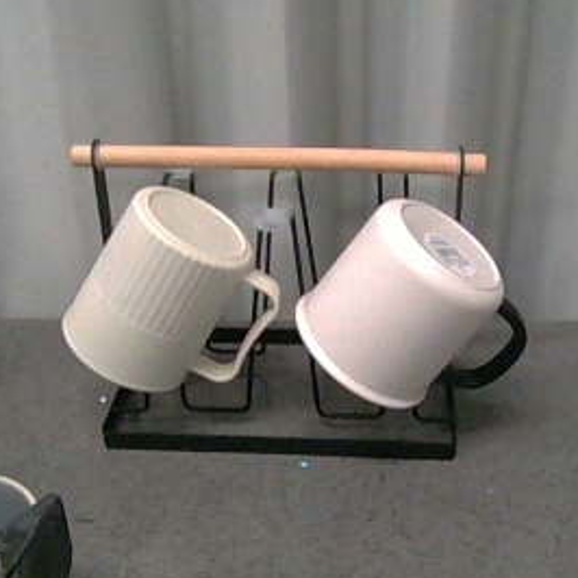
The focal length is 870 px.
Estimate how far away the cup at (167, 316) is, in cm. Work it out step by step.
Actual size ≈ 11.5 cm
Opposite edges: (126, 385), (227, 218)
Size in pixels = √((227 - 126)² + (385 - 218)²) = 195 px
Depth = focal length · actual size / size in pixels = 870 · 11.5 / 195 = 51.3 cm
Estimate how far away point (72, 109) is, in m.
0.610
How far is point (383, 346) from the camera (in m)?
0.474
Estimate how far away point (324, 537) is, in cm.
49.0
